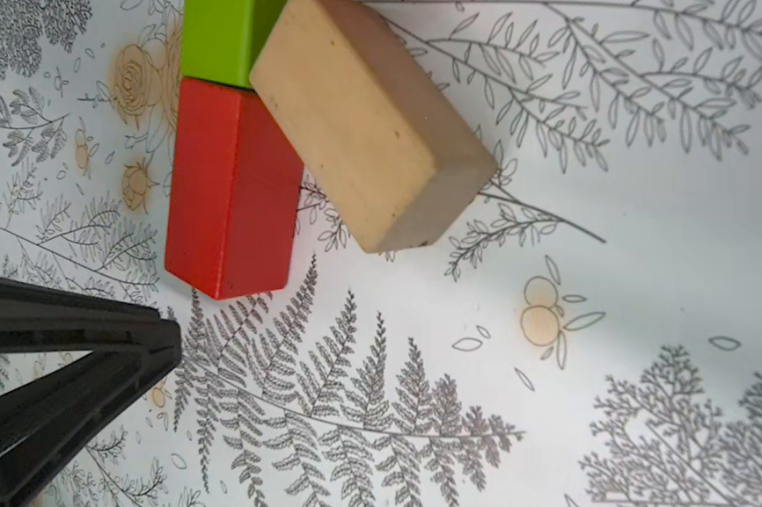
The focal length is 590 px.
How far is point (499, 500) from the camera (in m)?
0.160
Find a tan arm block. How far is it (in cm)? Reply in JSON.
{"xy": [398, 160], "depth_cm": 13.4}
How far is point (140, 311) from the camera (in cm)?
18.7
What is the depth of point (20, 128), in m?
0.304
